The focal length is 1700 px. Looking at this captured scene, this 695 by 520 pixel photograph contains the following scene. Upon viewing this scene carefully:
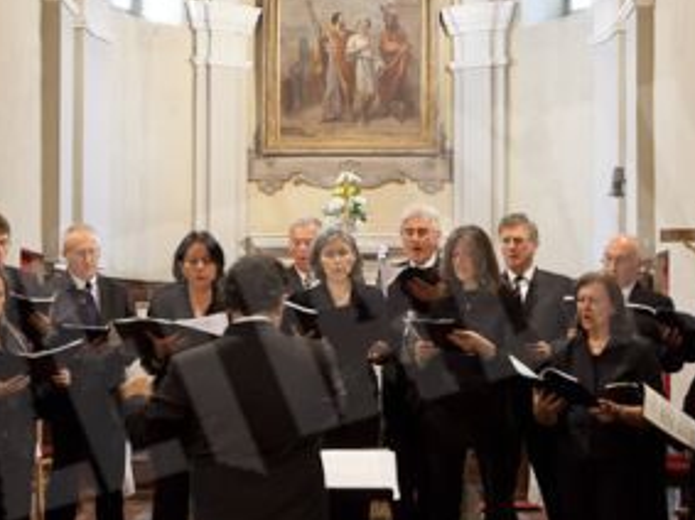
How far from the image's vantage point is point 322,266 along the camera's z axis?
6.69 metres

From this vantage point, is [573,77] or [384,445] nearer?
[384,445]

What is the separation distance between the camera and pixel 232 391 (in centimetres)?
459

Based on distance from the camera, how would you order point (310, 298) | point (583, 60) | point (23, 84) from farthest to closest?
point (583, 60)
point (23, 84)
point (310, 298)

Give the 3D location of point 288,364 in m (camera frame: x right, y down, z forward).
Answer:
(-0.16, 0.28, 4.63)

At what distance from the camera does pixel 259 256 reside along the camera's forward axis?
4856 mm

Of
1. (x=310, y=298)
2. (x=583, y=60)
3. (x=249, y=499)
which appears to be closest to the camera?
(x=249, y=499)

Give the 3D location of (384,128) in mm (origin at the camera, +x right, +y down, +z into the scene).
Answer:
(379, -1355, 17558)

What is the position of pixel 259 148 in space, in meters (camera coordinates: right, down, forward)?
(-0.91, -1.15, 17.53)

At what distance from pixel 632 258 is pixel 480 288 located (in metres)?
1.20

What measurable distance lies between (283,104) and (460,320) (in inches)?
447

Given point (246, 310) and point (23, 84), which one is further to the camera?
point (23, 84)

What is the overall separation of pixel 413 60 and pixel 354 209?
2.57m

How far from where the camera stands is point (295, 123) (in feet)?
57.8

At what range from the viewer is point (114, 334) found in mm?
6913

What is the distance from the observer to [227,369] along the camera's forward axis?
15.1 feet

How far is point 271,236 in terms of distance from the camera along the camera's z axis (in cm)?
1717

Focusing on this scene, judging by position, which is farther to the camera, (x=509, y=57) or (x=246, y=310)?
(x=509, y=57)

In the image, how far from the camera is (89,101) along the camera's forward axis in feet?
49.6

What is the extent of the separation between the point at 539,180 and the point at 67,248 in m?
10.1

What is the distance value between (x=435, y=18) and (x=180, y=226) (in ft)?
11.3

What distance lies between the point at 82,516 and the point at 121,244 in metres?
7.69

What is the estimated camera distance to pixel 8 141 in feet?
38.5
